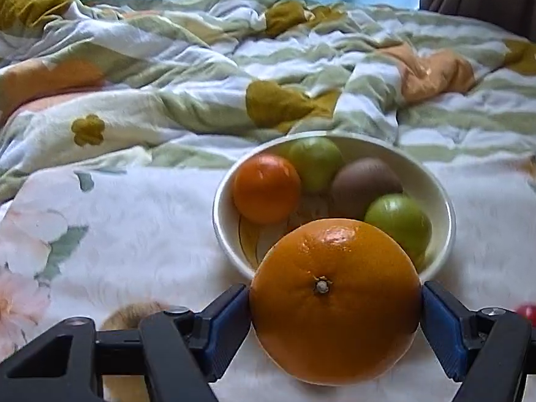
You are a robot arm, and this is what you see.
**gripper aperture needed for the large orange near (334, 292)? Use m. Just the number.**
0.050

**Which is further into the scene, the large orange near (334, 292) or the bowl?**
bowl

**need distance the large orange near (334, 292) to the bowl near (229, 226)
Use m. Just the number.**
0.249

